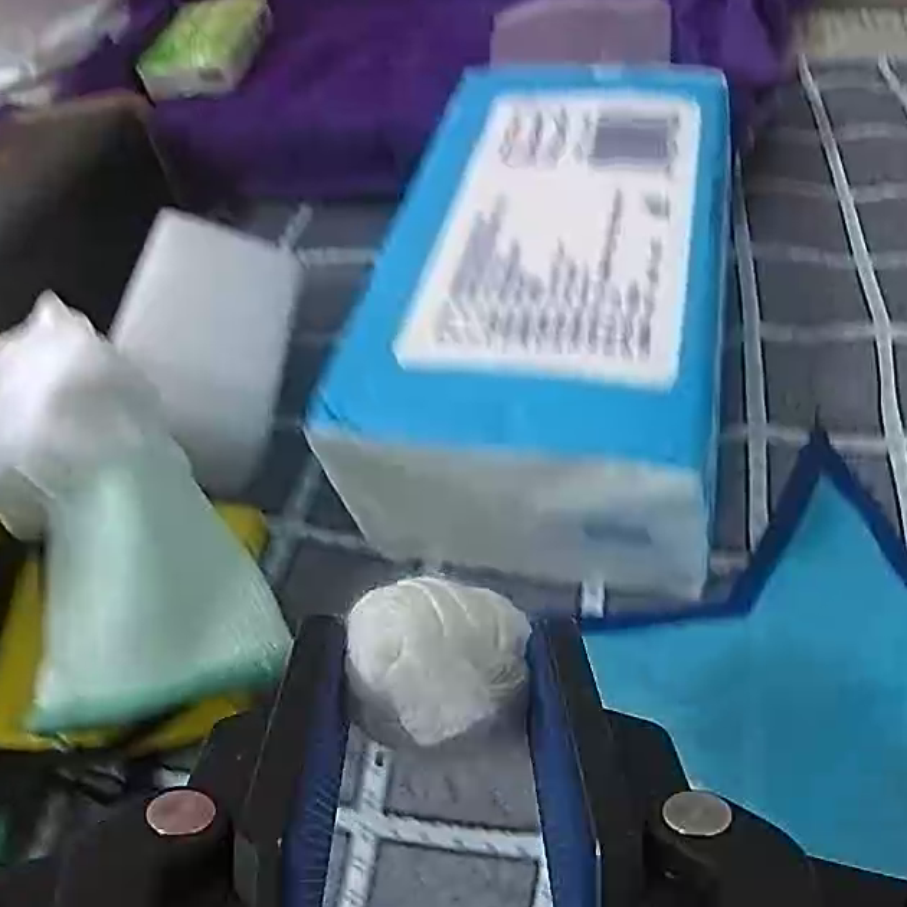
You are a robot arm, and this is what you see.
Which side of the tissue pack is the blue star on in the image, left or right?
Right
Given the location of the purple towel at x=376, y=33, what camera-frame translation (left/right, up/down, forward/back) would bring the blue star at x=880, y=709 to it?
Left 5.2 inches, then up 10.7 inches, then forward 10.5 inches
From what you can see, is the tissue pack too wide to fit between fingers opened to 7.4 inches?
No
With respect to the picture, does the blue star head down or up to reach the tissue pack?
Up
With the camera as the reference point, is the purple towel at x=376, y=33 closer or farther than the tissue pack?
Farther
